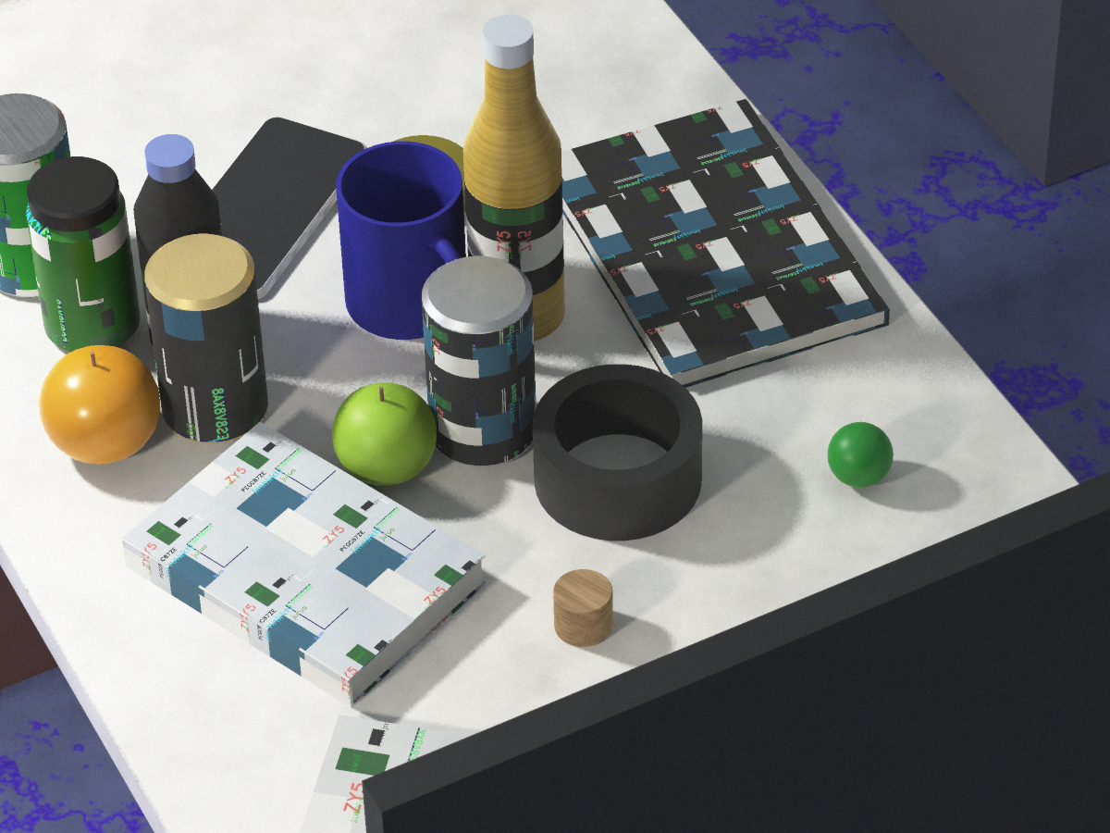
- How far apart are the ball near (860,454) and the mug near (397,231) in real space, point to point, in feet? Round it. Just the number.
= 1
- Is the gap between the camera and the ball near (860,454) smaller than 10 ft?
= yes
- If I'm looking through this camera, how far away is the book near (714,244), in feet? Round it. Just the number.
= 8
